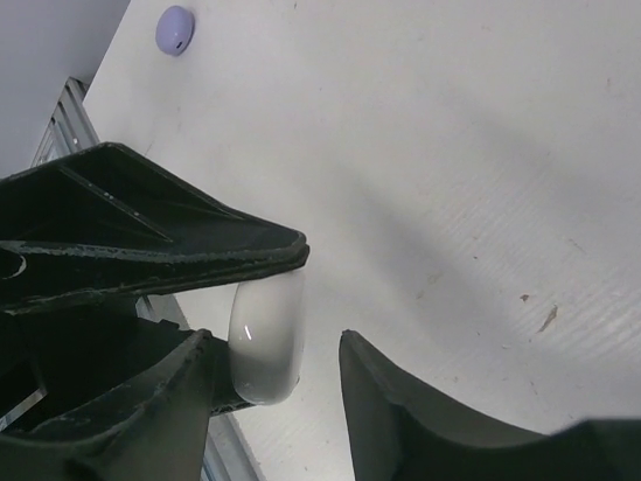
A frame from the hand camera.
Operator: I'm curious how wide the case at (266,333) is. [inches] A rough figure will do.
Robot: 1 in
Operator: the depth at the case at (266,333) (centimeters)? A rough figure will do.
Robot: 13 cm
